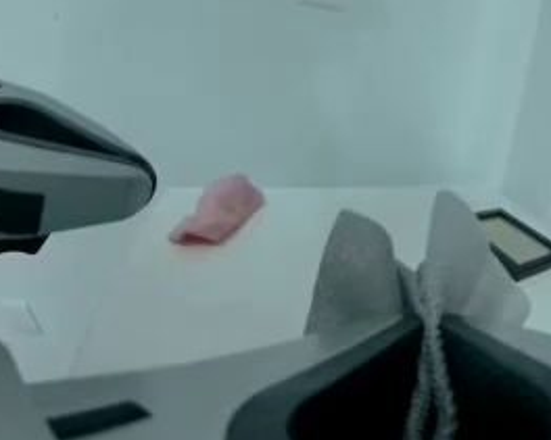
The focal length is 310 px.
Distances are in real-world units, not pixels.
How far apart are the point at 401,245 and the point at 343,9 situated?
435 millimetres

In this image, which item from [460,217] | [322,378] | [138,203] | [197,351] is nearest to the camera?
[322,378]

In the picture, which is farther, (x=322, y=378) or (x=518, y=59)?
(x=518, y=59)

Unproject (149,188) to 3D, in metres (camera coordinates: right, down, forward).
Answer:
(-0.063, -0.014, 0.169)

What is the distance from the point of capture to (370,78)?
0.55 metres

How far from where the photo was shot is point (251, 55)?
544 millimetres

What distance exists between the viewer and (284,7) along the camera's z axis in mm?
501

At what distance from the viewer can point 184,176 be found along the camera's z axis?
2.132 feet

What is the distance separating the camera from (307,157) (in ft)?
2.07

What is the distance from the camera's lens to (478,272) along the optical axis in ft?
0.35

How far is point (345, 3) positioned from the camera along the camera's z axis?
489 mm

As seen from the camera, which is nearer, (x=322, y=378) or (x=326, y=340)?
(x=322, y=378)

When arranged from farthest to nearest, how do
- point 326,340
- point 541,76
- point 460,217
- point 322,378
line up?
1. point 541,76
2. point 460,217
3. point 326,340
4. point 322,378

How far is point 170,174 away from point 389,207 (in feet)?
1.38

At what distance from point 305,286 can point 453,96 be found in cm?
52.3

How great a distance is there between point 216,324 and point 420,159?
53.6 cm

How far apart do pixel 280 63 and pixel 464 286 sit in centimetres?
54.4

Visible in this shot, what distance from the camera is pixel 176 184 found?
2.154ft

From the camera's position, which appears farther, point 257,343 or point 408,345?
point 257,343

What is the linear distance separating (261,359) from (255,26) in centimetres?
56.9

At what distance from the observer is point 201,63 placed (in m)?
0.55

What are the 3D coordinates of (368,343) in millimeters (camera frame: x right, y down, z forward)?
(24, 36, 87)

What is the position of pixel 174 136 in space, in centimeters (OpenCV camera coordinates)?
(-19.3, -14.6, 61.6)
